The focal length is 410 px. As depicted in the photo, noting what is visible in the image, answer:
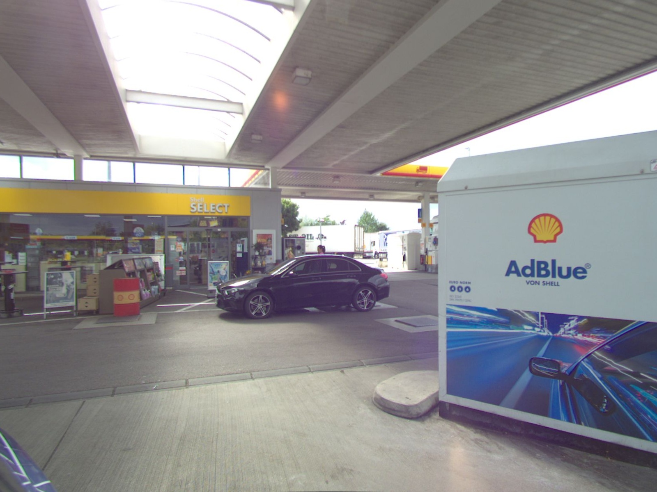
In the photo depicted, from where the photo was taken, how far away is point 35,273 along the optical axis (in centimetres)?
1459

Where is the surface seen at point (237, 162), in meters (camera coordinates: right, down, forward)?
(-3.69, -3.32, 16.67)

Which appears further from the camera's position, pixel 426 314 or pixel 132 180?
pixel 132 180

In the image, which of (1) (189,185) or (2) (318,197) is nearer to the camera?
(1) (189,185)

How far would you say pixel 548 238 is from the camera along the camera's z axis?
314 cm

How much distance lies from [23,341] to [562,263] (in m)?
8.54

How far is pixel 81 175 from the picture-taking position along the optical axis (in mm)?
14983

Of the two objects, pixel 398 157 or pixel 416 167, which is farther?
pixel 416 167

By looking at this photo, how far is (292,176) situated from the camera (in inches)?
790

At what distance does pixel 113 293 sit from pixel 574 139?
33.0 ft

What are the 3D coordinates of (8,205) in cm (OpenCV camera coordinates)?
(-1086, -134, 1406)

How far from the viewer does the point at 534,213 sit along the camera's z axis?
3.07 m

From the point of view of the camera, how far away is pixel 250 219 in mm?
16984

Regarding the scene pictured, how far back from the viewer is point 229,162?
16.8m

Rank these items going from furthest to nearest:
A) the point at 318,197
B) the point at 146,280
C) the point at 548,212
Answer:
1. the point at 318,197
2. the point at 146,280
3. the point at 548,212

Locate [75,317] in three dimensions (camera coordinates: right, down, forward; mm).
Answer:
(-6169, 1702, 10100)

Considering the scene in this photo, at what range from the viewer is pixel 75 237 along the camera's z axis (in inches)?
946

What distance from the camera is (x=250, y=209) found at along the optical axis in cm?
1699

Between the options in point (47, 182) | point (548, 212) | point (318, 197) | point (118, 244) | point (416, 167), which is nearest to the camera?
point (548, 212)

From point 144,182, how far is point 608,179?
16.1 metres

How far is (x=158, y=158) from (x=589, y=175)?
15.8 meters

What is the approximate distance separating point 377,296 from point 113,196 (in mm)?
10677

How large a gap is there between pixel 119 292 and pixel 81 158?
7713 millimetres
